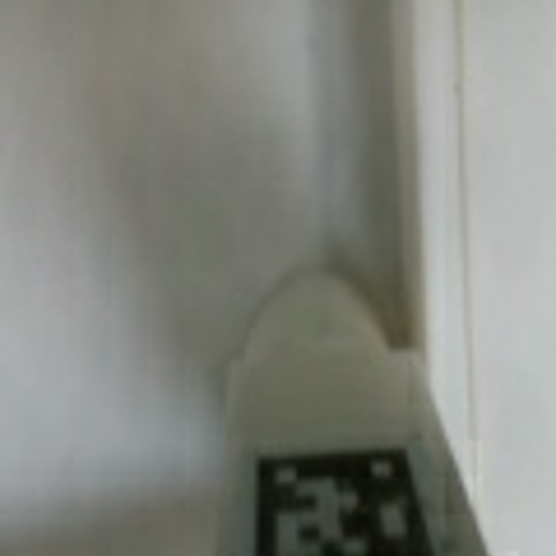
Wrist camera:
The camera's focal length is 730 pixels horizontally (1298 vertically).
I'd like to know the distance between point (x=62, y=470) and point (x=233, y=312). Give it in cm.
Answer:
3.9
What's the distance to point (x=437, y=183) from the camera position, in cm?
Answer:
11.5
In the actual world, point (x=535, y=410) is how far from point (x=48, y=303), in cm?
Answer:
9.1
